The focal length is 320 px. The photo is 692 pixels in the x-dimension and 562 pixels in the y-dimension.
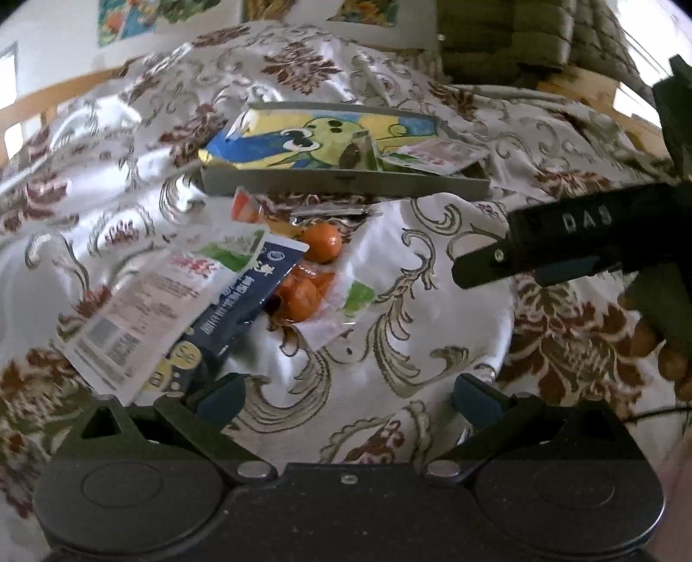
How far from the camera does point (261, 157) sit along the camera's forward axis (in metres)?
0.413

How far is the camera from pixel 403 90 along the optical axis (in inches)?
22.33

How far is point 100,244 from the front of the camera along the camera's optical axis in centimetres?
23.2

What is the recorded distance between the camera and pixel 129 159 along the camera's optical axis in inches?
12.45

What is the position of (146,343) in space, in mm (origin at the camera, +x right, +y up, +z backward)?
(-113, -25, -154)

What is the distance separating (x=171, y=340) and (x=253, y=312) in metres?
0.053

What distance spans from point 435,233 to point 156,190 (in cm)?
29.9

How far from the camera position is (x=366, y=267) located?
0.268 metres

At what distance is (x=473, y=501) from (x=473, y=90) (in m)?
0.875

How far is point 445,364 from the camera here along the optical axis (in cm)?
19.9

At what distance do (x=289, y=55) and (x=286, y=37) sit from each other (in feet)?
0.310

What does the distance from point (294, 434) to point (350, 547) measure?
0.125 meters

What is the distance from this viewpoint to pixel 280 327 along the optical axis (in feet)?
0.693

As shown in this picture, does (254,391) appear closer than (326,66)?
Yes

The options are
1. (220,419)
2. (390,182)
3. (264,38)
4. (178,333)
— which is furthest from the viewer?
(264,38)

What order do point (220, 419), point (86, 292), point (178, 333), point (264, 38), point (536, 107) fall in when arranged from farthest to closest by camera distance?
1. point (264, 38)
2. point (536, 107)
3. point (86, 292)
4. point (178, 333)
5. point (220, 419)

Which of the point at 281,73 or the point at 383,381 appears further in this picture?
the point at 281,73

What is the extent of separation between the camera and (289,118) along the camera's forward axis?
49.4 cm

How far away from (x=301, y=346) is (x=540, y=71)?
0.816 meters

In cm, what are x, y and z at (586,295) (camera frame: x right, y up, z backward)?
(22.6, 0.3, -24.8)

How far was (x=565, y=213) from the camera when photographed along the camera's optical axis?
10.6cm

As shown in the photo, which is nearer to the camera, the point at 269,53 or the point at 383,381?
the point at 383,381

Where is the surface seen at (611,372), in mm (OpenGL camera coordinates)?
(199, -57, -180)
